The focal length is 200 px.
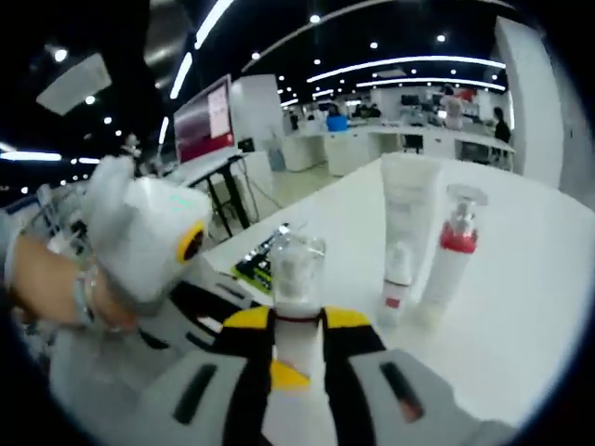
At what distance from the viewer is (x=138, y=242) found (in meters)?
0.069

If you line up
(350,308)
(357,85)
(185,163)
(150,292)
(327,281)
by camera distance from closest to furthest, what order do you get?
(150,292) < (350,308) < (327,281) < (185,163) < (357,85)

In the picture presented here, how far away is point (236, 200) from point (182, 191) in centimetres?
67.7

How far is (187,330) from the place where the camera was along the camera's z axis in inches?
3.73

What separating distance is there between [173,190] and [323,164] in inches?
155.06

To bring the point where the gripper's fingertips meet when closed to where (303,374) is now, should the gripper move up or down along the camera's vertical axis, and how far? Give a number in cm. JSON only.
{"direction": "down", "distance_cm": 6.1}

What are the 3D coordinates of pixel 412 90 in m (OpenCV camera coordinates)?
(2.871, -3.304, 3.433)

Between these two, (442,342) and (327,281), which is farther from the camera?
(327,281)

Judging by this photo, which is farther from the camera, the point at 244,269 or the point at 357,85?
the point at 357,85

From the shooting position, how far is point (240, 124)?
149.51 inches

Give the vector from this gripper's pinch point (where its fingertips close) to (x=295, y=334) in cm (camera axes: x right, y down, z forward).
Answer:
(-1.3, 1.1, -2.7)

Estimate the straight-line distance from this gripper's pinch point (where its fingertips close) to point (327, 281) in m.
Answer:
0.171

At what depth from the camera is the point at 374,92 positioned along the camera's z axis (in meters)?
4.055

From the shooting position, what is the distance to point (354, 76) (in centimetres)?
405.1

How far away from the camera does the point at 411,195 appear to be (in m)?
0.151

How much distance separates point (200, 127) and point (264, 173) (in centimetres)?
166.3

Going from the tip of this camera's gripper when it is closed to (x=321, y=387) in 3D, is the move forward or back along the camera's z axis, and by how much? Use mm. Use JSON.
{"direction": "forward", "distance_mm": 21}

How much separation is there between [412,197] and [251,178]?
2.081 m

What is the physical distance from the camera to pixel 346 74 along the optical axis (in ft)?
13.475

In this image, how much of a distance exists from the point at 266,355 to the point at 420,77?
5.668m

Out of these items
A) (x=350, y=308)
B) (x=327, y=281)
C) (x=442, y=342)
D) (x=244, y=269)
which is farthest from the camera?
(x=244, y=269)

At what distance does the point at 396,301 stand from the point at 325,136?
3.047 m

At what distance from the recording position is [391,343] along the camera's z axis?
0.571 ft

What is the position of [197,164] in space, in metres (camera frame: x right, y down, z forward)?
(-0.299, -0.169, 0.507)

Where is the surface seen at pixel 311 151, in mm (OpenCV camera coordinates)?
(269, -1365, 3628)

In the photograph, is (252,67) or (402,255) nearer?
(402,255)

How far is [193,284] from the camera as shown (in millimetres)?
127
